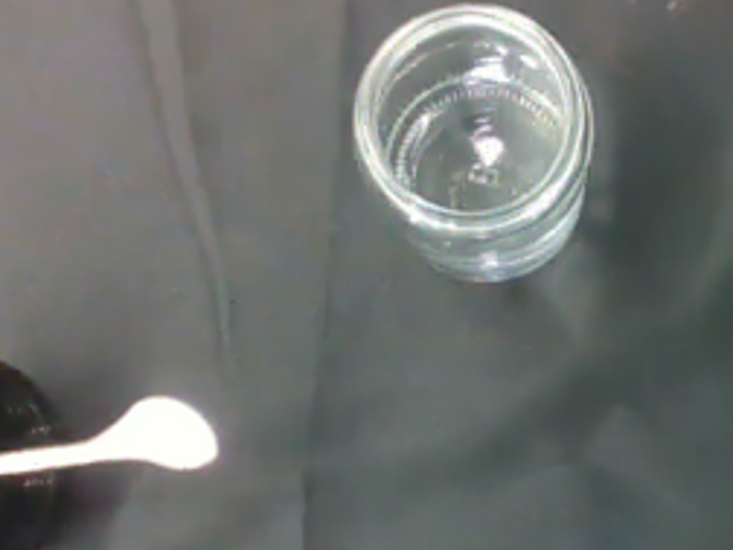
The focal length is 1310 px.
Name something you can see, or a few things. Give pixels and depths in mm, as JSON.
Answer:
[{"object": "jar", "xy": [469, 141], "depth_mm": 415}]

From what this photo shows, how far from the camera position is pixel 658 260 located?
0.42 metres

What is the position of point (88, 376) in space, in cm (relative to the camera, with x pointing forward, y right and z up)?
(44.0, -8.8, -3.3)

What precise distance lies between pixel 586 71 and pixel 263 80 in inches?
4.13

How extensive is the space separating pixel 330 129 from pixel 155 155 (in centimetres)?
5.7

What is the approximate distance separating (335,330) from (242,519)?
6.8 centimetres

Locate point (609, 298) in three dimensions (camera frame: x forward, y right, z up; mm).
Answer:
(422, 79, -7)

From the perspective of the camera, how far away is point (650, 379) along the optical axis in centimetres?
41.8

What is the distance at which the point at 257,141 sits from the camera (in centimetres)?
43.9

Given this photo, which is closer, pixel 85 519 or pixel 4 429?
pixel 4 429

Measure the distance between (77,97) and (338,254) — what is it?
0.320 ft

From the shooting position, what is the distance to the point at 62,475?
1.438 feet

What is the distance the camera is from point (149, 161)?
443mm

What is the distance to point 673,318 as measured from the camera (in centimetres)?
41.9

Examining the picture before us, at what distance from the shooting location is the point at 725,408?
1.359ft

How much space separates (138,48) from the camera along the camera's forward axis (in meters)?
0.45
